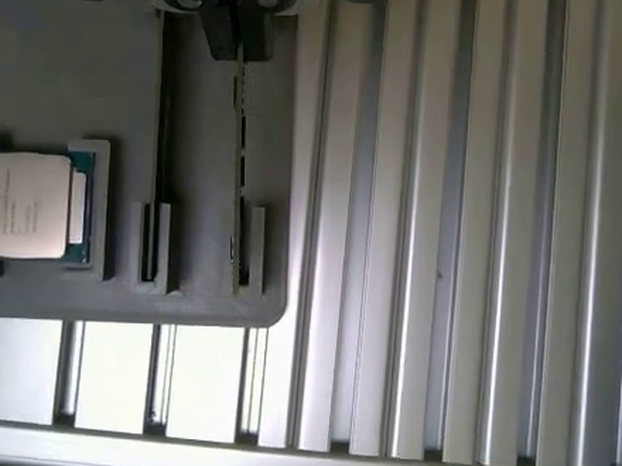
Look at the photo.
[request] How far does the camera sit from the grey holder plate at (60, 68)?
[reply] About 22.9 centimetres
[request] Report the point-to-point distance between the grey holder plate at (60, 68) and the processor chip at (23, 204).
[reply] About 6.1 centimetres
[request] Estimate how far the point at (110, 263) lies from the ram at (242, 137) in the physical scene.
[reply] About 7.6 centimetres
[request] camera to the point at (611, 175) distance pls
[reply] About 24.6 centimetres
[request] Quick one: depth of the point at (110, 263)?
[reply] About 23.0 centimetres
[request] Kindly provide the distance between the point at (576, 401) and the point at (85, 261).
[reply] About 21.5 centimetres
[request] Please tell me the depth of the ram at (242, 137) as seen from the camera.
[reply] About 22.9 centimetres
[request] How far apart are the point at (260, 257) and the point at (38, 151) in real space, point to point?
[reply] About 10.6 centimetres
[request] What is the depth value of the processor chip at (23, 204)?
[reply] About 21.6 centimetres
